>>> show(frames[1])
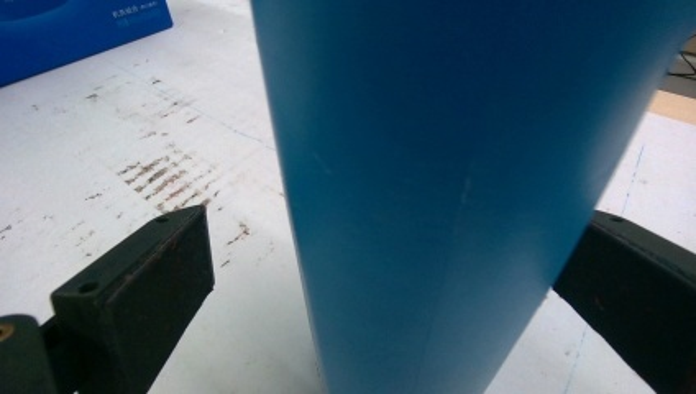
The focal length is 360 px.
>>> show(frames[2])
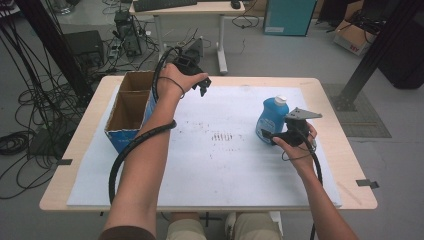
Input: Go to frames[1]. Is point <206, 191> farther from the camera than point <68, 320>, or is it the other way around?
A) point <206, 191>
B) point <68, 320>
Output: A)
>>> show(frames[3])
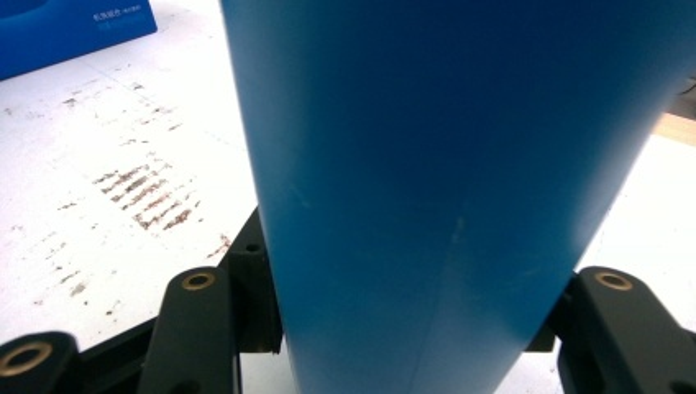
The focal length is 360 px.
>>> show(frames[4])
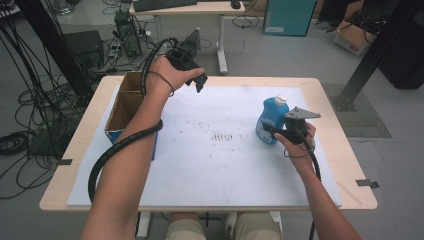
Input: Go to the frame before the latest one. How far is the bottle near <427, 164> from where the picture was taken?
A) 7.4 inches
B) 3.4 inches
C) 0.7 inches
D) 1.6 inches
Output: D)
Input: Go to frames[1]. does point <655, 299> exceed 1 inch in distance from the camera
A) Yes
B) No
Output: A)
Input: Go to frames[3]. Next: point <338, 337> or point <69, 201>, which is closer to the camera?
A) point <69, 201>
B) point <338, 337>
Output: B)
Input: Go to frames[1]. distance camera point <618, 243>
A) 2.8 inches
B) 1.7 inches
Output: A)
